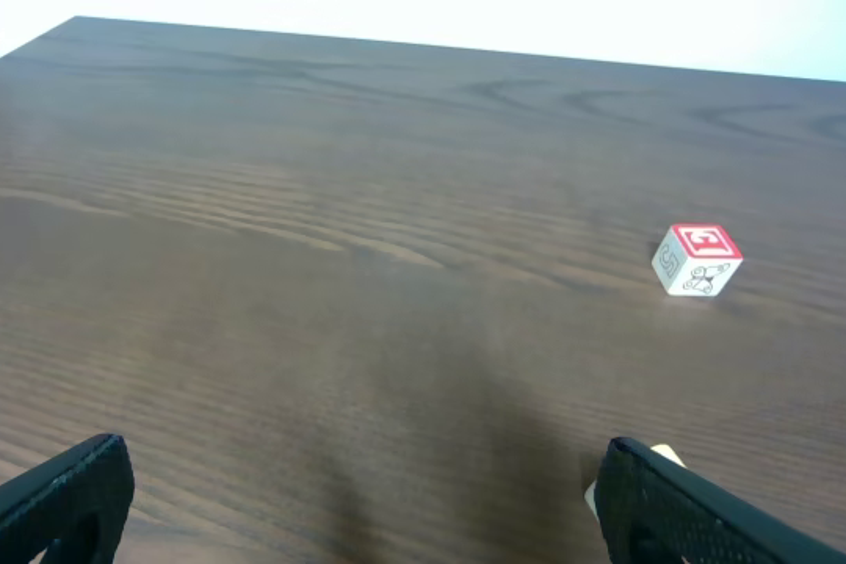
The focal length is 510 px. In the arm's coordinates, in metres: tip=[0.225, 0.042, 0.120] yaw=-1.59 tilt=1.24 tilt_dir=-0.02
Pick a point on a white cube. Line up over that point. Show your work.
White cube: pixel (697, 257)
Going straight down, the gripper lands: below the picture
Gap right in the picture ≈ 0.191 m
Gap up in the picture ≈ 0.168 m
Picture right, in the arm's axes = (cos(yaw), sin(yaw)) = (cos(-1.59), sin(-1.59)) = (-0.019, -1.000)
Picture up, in the arm's axes = (-sin(yaw), cos(yaw)) = (1.000, -0.019)
Move = gap right × picture right + gap up × picture up = 0.191 × (-0.019, -1.000) + 0.168 × (1.000, -0.019) = (0.164, -0.194) m
Goal = tip + move = (0.225, 0.042) + (0.164, -0.194) = (0.389, -0.152) m
Length of the move = √(0.164² + (-0.194)²) = 0.254 m
Lined up to begin with (within 0.02 m)? 0.254 ≥ 0.02, so no
